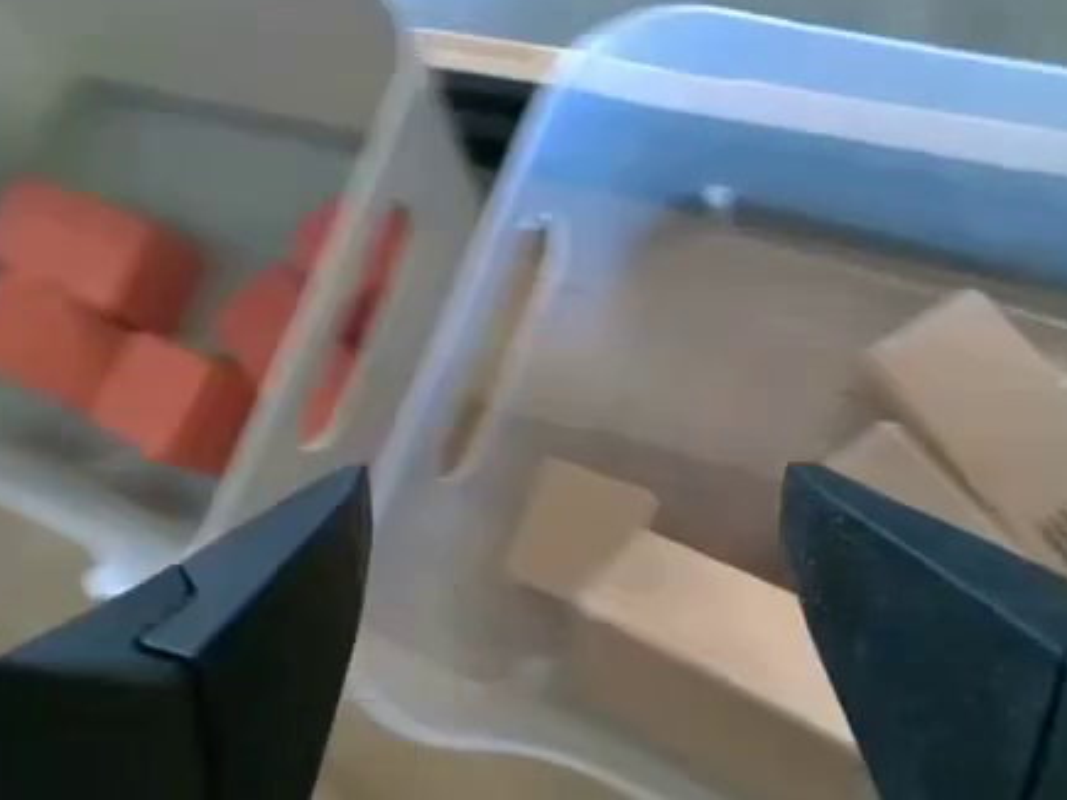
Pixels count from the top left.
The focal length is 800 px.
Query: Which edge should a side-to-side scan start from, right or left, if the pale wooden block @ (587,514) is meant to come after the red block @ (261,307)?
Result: left
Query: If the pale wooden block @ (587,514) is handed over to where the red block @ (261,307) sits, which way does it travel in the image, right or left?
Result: left
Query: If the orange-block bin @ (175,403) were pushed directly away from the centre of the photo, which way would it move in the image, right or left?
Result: left
